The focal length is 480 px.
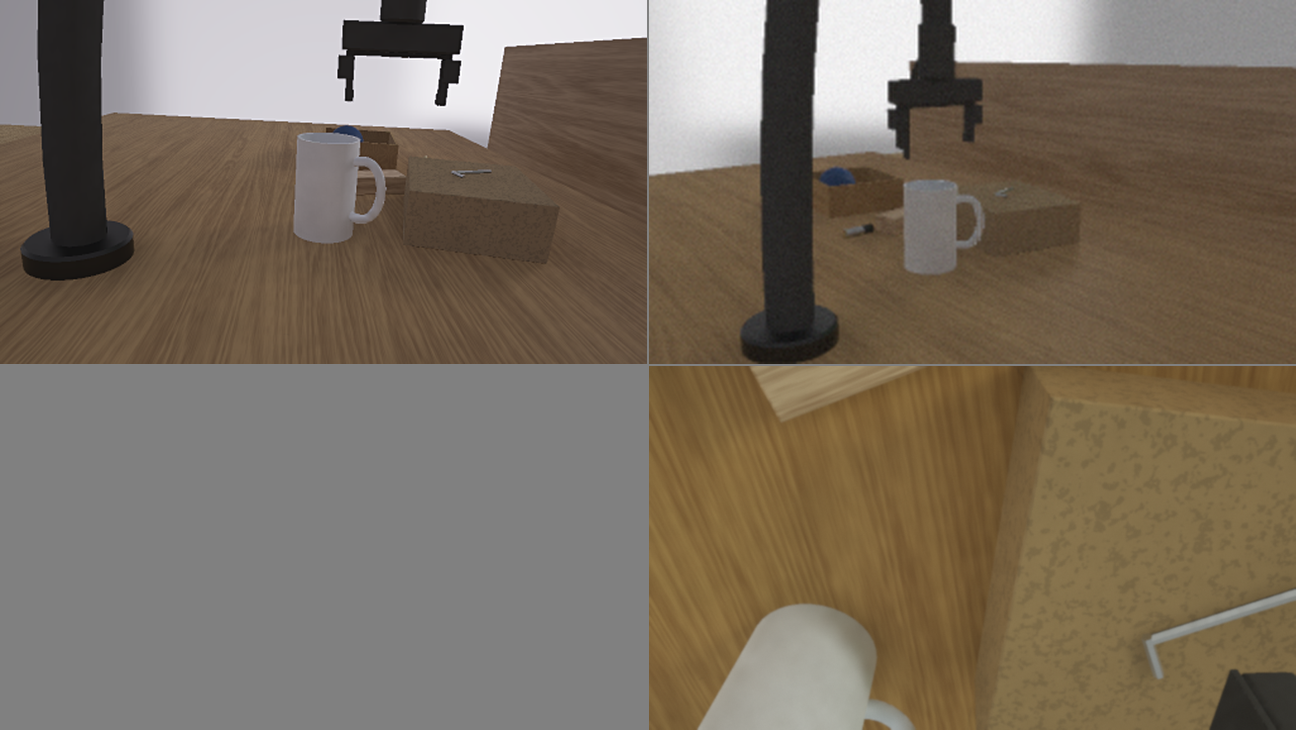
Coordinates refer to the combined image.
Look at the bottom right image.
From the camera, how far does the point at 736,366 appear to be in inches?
7.53

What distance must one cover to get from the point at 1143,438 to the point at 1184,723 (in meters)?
0.134

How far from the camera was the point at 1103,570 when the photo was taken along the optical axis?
0.551 feet

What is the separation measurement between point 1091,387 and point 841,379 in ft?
0.284

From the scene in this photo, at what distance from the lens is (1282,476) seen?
0.497 feet

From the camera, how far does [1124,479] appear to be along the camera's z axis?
0.151m

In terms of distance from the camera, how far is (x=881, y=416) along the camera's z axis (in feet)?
0.664

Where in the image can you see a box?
(1136,551)

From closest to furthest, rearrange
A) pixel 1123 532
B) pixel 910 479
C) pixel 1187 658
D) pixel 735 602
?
pixel 1123 532
pixel 1187 658
pixel 910 479
pixel 735 602

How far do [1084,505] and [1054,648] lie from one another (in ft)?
0.202

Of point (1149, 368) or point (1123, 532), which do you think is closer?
point (1123, 532)

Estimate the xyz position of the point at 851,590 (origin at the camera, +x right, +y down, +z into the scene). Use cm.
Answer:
(-6.3, 2.2, 24.7)

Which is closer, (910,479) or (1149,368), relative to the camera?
(1149,368)

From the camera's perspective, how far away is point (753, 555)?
23.5cm

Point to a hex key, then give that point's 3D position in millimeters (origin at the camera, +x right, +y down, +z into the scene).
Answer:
(1208, 623), at (87, 28, 176)

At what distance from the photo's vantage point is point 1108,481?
0.151 meters

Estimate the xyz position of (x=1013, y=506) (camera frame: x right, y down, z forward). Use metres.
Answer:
(0.016, -0.017, 0.190)

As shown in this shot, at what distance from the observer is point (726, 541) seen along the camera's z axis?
0.231 m

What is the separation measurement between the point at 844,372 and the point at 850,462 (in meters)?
0.052
